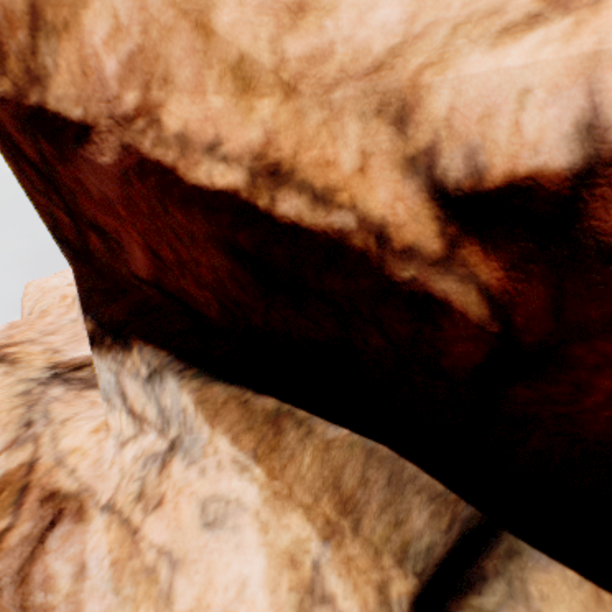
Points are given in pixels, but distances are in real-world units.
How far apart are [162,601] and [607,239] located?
354 centimetres

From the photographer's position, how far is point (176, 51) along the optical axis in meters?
3.51

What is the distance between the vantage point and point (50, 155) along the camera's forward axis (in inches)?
158

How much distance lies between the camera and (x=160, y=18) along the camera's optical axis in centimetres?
349

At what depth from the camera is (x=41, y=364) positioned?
22.2 ft

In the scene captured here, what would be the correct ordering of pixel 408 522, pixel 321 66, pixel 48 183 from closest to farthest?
pixel 321 66 < pixel 408 522 < pixel 48 183

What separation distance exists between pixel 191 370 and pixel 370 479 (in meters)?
1.85

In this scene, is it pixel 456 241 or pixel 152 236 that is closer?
pixel 456 241

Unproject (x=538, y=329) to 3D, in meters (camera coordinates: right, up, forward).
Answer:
(1.24, -0.15, 2.83)

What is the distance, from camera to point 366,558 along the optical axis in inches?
152

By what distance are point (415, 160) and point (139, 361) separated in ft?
10.4

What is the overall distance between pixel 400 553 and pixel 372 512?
392 mm

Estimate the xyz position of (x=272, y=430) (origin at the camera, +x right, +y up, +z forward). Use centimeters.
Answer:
(-28, -105, 425)

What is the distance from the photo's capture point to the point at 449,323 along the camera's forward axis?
3.10m

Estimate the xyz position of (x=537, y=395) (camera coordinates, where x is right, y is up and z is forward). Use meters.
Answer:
(1.57, -0.63, 3.54)

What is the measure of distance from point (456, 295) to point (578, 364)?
77cm

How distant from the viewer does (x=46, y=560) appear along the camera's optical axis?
4.14 meters

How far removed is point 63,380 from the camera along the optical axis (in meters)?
6.33

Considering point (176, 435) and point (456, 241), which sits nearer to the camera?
point (456, 241)

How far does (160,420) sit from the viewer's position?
4.72m

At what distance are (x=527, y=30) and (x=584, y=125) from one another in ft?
1.93

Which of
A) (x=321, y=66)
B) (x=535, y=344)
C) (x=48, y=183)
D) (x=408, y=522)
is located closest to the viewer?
(x=535, y=344)

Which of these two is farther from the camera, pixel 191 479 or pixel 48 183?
pixel 48 183
